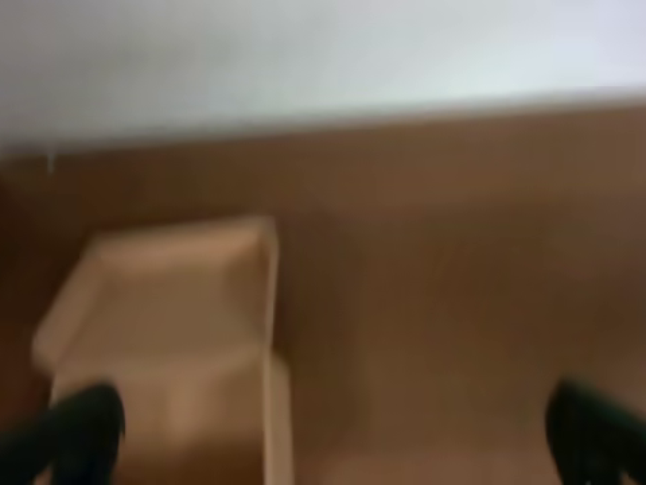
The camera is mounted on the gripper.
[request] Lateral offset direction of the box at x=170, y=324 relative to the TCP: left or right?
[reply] left
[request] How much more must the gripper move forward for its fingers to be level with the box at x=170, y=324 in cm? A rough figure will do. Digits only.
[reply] 29
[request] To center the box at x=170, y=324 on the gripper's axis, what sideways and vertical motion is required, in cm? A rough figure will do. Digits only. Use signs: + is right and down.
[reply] (-17, 19)
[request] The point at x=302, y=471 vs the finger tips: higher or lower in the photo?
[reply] lower
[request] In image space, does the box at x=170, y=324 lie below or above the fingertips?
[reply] above
